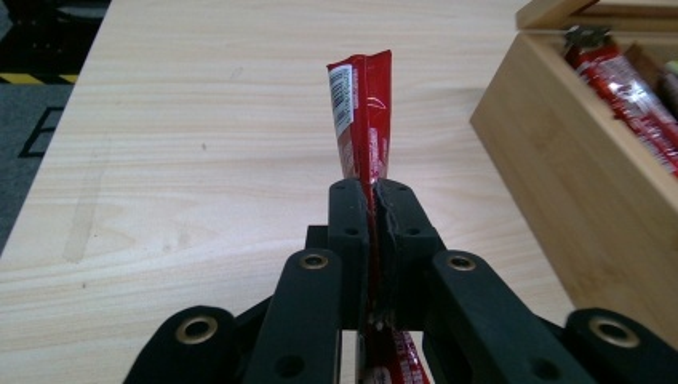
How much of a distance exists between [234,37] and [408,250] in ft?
0.954

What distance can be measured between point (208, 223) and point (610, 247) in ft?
0.669

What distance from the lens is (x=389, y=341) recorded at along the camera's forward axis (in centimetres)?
8.7

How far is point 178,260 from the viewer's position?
0.580ft

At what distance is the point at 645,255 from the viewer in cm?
14.9

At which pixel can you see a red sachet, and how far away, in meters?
[363,120], 0.112 meters

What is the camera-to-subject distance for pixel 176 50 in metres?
0.281

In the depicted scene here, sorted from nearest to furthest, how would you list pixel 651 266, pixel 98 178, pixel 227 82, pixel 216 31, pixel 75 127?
pixel 651 266
pixel 98 178
pixel 75 127
pixel 227 82
pixel 216 31

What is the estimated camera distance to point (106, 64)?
26.1cm

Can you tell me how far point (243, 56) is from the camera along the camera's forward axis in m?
0.287

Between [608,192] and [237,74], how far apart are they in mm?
252

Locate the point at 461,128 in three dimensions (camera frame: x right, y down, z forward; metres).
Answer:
(0.095, -0.048, 0.265)

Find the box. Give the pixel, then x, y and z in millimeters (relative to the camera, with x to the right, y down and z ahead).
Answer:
[560, 160], at (123, -17, 189)

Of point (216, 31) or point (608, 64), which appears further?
point (216, 31)

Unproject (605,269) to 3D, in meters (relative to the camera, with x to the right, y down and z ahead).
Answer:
(0.131, 0.038, 0.167)

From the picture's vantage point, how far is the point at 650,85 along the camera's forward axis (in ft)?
0.684

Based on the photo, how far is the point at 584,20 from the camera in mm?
205

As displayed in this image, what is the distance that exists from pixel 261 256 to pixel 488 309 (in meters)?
0.142

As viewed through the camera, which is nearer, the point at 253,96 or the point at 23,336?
the point at 23,336
